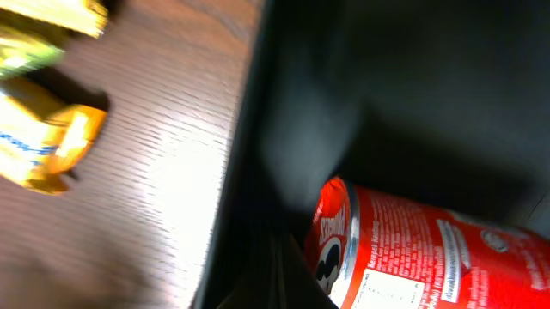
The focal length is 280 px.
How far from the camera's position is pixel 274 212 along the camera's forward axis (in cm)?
17.6

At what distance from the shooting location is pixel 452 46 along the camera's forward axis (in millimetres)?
139

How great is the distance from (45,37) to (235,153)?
0.350 ft

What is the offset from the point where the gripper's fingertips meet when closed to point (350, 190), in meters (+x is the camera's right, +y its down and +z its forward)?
(0.036, -0.017, 0.034)

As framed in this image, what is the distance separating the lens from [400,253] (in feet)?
0.359

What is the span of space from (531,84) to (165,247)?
0.235 meters

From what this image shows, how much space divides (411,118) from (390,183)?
40mm

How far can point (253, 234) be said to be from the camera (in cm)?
18.2

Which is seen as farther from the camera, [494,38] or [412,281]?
[494,38]

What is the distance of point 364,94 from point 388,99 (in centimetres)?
1.3

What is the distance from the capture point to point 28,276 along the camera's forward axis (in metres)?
0.205

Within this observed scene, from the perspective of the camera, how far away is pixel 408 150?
0.519ft

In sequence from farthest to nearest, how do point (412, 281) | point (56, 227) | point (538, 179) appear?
point (56, 227), point (538, 179), point (412, 281)

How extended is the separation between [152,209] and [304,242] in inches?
3.93

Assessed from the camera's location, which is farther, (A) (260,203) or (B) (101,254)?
(B) (101,254)

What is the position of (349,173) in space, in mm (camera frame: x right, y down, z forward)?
(45, 12, 165)

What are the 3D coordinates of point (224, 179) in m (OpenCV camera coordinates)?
(-0.029, 0.016, 0.171)

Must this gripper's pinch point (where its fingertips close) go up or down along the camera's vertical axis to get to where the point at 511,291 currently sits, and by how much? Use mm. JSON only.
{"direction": "down", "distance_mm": 19}

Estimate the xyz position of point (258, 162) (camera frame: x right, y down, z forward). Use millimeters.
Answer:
(-8, 6, 165)

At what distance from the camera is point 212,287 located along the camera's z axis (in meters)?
0.199

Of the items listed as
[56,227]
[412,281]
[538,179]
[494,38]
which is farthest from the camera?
[56,227]

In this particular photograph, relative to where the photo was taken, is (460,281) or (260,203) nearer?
(460,281)

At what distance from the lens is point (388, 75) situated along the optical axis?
0.146m

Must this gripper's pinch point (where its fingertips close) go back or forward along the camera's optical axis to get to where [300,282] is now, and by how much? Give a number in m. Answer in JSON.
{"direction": "back", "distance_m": 0.033}

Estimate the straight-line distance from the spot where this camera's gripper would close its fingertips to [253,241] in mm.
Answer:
92

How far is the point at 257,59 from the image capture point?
14.8 cm

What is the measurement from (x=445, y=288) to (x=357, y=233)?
0.039 meters
